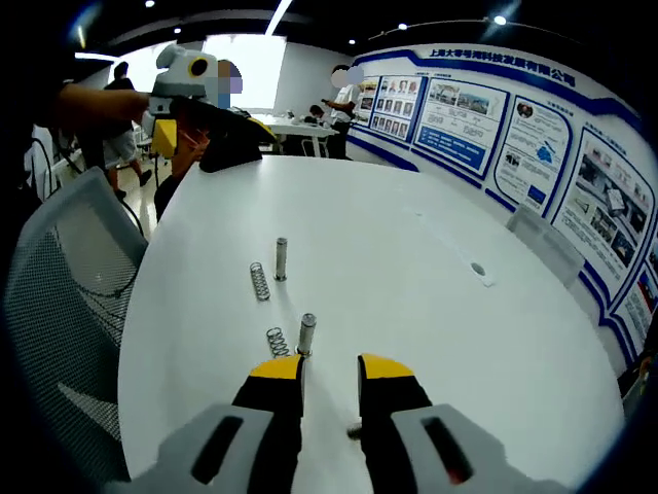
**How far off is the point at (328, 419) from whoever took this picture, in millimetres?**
Approx. 143 mm

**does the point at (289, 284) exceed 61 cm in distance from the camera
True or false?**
False

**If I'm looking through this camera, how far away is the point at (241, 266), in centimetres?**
Approx. 26.5 cm

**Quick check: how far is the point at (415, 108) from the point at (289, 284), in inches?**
Approx. 123.3 in

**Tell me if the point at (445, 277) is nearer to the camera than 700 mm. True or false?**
True

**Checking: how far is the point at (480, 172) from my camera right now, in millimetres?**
Approx. 1738 mm

